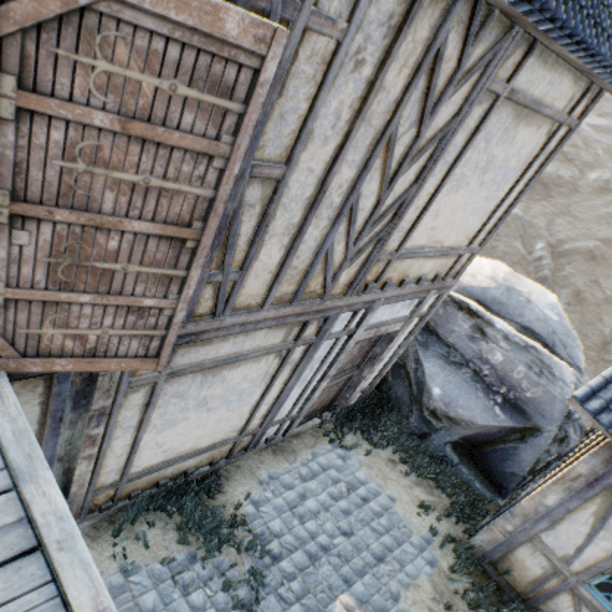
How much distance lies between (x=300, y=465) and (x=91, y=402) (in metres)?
4.37

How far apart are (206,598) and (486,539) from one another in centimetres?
445

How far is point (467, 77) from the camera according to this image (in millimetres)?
4156

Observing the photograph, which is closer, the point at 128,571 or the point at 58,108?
the point at 58,108

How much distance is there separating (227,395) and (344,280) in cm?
182

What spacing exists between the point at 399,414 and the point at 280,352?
4521 millimetres

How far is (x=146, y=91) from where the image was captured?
2106 millimetres

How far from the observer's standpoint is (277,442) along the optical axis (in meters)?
7.31

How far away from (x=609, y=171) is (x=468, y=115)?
140ft

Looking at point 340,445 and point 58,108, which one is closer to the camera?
point 58,108

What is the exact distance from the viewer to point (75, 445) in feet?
12.5

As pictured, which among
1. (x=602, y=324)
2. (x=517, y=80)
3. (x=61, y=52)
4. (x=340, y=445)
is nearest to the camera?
(x=61, y=52)

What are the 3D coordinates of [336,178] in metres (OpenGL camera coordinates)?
(0.21, 0.99, -3.93)

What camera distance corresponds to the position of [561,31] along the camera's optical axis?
3.44 metres

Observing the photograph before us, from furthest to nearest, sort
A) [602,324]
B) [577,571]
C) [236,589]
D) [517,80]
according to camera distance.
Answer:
1. [602,324]
2. [577,571]
3. [236,589]
4. [517,80]

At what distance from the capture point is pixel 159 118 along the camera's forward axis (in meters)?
2.20

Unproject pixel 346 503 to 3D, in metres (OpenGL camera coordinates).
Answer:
(0.60, -3.06, -7.06)

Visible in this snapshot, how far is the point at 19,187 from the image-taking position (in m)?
2.08

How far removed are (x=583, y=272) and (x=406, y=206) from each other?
31.9 m

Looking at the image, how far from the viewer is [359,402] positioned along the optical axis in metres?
8.81

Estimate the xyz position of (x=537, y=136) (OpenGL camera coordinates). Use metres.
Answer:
(2.56, 1.86, -5.91)

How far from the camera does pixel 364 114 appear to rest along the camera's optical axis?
3595 millimetres

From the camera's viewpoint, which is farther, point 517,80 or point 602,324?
point 602,324
